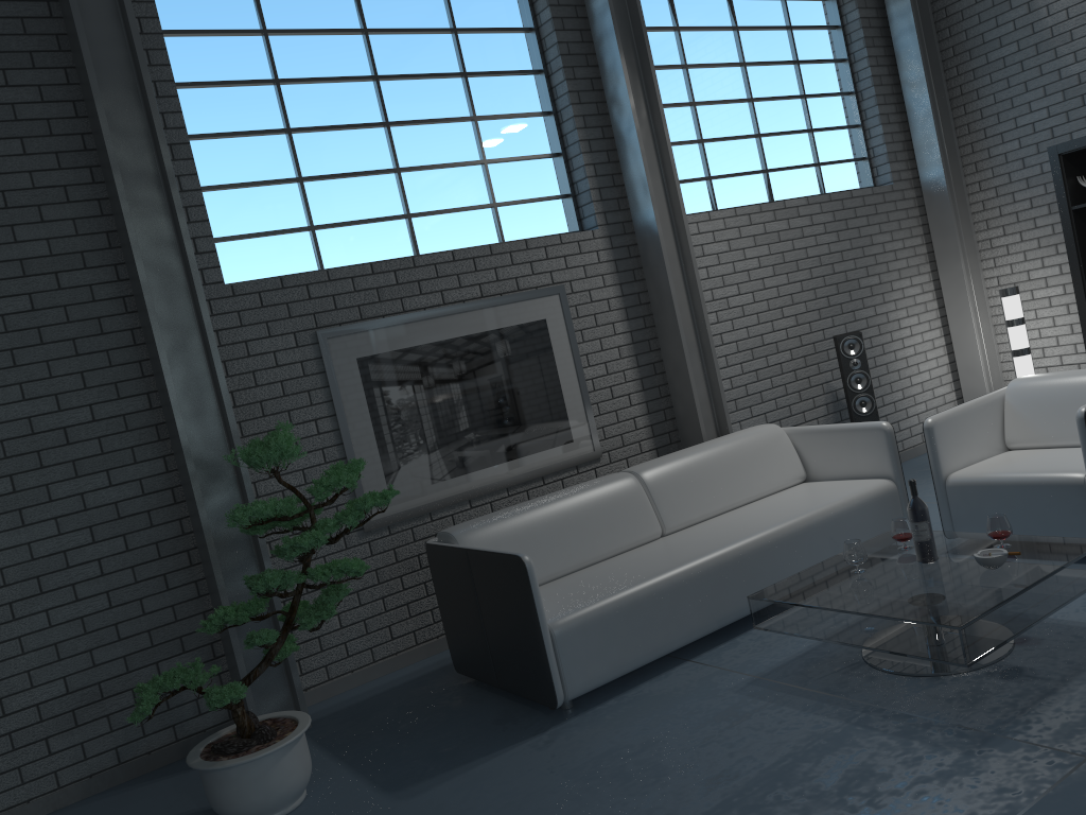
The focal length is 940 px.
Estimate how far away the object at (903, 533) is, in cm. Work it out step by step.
Opposite edges: (897, 519), (906, 550)
Real span: about 12.8 cm
Span in the image = sqrt((906 - 897)^2 + (550 - 519)^2) = 32 px
Depth = focal length * real span / span in the image = 940 * 12.8 / 32 = 376.0 cm
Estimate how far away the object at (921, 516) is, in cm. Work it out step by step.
Opposite edges: (911, 479), (928, 563)
Real span: about 31.9 cm
Span in the image = sqrt((928 - 911)^2 + (563 - 479)^2) = 86 px
Depth = focal length * real span / span in the image = 940 * 31.9 / 86 = 348.7 cm
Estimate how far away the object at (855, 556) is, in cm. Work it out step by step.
Opposite edges: (847, 539), (861, 572)
Real span: about 13.9 cm
Span in the image = sqrt((861 - 847)^2 + (572 - 539)^2) = 36 px
Depth = focal length * real span / span in the image = 940 * 13.9 / 36 = 362.9 cm
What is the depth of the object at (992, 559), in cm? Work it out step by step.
Opposite edges: (975, 559), (1008, 555)
Real span: about 11.7 cm
Span in the image = sqrt((1008 - 975)^2 + (559 - 555)^2) = 33 px
Depth = focal length * real span / span in the image = 940 * 11.7 / 33 = 333.3 cm
